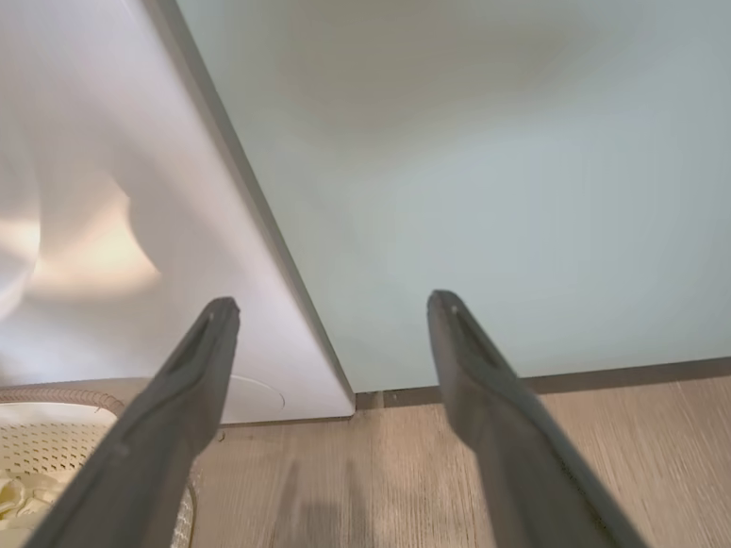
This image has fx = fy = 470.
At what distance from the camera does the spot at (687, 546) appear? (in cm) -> 37.2
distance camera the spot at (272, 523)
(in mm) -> 429
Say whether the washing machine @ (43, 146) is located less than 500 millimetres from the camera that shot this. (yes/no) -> yes
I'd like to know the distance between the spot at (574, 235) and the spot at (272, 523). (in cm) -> 36.3
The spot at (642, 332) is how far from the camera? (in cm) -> 34.0
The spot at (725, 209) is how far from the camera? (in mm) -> 249
